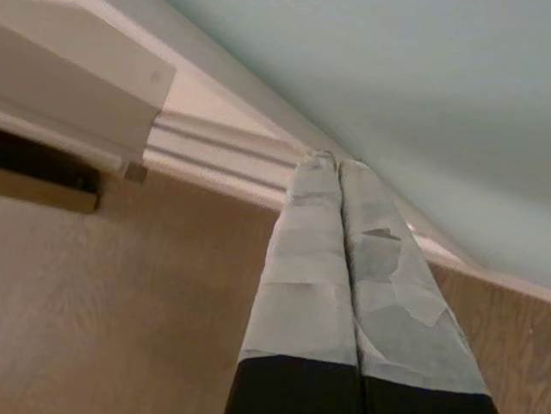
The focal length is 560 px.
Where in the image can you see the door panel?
(504, 21)

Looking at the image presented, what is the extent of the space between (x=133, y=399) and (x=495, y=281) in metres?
0.685

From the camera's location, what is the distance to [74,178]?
1.155 metres

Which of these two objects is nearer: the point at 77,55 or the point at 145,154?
the point at 77,55

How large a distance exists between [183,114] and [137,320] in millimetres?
404

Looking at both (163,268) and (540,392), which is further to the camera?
(163,268)

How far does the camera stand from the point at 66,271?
1.163 metres

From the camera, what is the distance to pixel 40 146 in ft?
3.745

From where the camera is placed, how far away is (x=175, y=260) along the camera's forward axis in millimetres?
1060

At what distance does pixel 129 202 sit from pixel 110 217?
0.054 meters

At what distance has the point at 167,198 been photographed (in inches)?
42.94

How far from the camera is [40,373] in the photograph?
3.766 ft

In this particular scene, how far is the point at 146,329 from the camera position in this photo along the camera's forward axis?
1.061m

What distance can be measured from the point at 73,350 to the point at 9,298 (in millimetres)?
216

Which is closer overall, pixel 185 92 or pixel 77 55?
pixel 77 55

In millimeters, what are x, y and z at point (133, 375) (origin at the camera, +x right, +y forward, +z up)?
(-268, 1053, -320)

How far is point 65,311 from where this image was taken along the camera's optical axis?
3.762ft

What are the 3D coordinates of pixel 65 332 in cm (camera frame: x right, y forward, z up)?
(-43.1, 113.8, -25.7)
